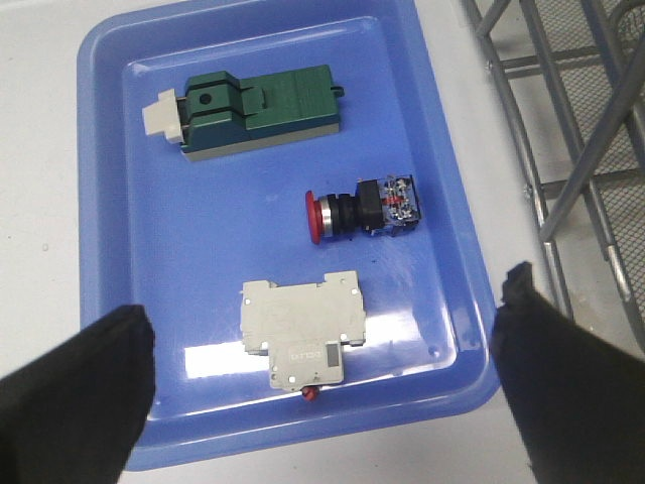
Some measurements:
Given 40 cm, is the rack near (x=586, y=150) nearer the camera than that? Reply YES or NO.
YES.
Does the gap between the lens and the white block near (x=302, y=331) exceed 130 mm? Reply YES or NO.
YES.
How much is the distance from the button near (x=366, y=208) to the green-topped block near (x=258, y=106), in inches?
Approx. 4.3 in.
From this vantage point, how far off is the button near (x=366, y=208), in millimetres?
Approx. 328 mm.
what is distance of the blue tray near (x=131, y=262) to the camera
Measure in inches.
Approx. 14.1 in.
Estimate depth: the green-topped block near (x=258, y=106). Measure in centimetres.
Approx. 35.5 cm.
